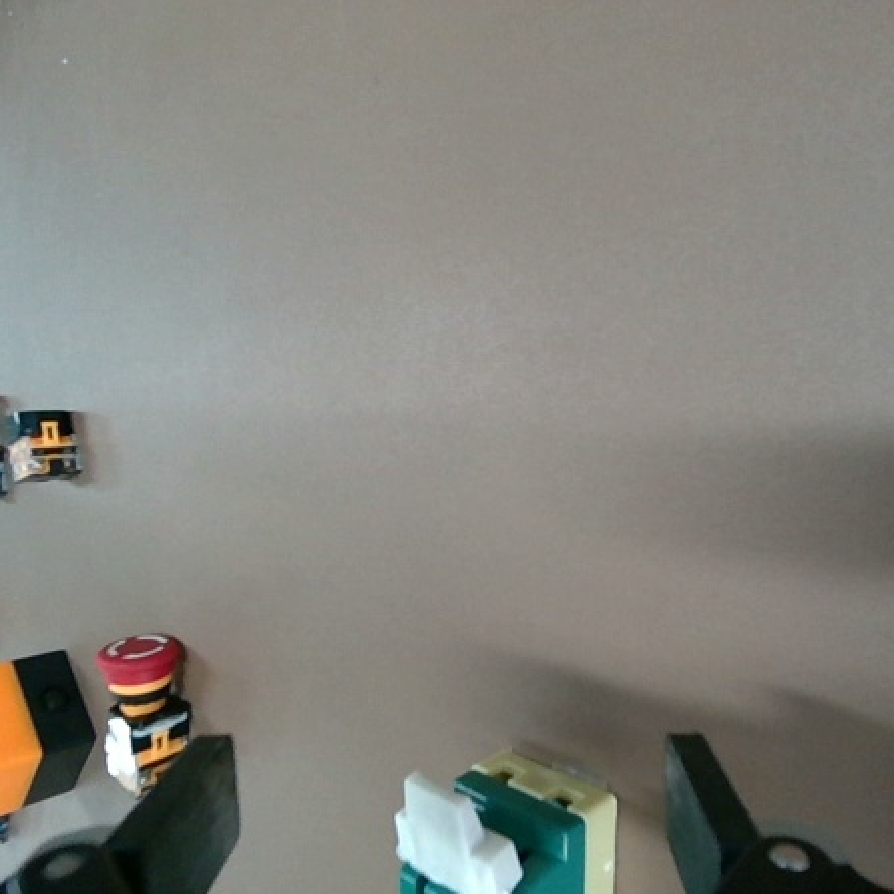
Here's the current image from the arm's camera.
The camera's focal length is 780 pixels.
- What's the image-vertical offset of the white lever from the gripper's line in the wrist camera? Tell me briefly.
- 1.3 inches down relative to the gripper axis.
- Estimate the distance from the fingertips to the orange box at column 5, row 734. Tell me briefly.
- That's about 17.1 inches.
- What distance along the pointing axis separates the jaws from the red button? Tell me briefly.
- It's 8.8 inches.
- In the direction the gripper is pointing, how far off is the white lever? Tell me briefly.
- It's 1.1 inches.
